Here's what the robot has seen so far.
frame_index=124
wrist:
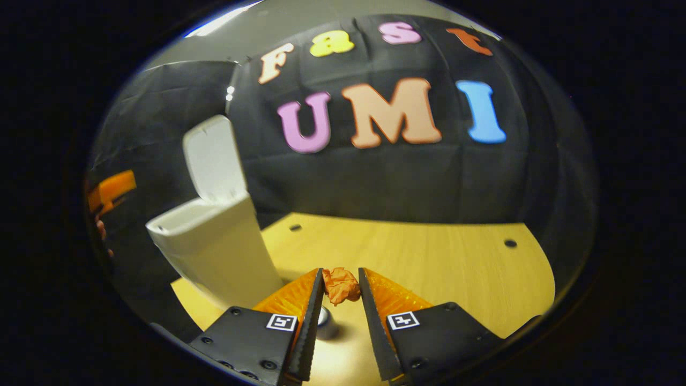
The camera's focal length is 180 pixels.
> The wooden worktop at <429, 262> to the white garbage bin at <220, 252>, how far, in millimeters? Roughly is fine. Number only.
559
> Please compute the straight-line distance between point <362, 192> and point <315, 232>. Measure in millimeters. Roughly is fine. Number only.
322
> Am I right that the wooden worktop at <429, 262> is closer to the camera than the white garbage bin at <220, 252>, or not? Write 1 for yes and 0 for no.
0
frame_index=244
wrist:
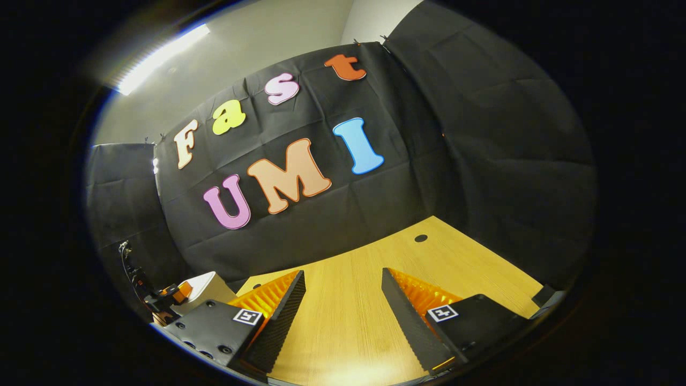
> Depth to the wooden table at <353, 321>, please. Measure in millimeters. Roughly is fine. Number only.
446
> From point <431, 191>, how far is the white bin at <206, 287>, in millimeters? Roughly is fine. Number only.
1215
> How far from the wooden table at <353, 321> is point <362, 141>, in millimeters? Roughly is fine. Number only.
993
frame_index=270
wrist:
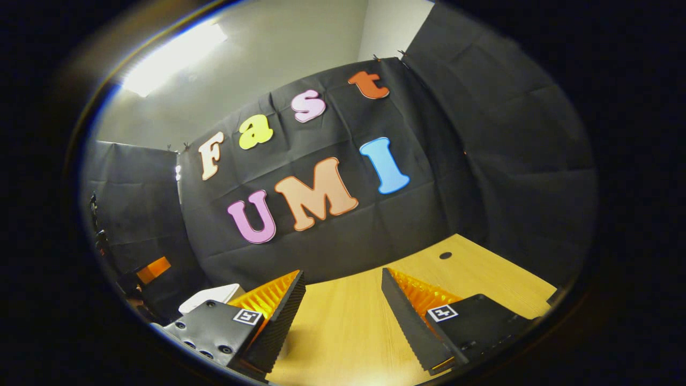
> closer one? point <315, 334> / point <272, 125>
point <315, 334>
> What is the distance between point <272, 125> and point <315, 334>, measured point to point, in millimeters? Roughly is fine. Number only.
1392
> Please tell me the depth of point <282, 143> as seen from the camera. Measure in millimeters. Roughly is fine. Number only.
1050
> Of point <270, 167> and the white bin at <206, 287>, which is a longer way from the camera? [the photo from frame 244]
point <270, 167>
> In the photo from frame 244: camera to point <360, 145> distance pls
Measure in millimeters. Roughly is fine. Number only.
953
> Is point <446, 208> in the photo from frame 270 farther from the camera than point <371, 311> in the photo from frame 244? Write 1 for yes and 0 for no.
1
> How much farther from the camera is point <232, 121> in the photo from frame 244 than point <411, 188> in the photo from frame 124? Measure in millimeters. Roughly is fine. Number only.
131
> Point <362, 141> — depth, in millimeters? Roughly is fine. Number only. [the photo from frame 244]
951
